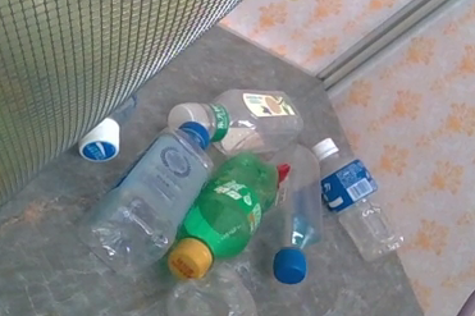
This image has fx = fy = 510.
**Question:** If I nudge the blue cap at (288, 262) closer to the bottle at (211, 310), which way does it travel in the photo, left or right?
A: left
B: right
**Answer:** A

**Question:** Would 'it's to the right of the blue cap at (288, 262)' be a correct hint for locating the bottle at (211, 310) in this photo?
A: yes
B: no
**Answer:** B

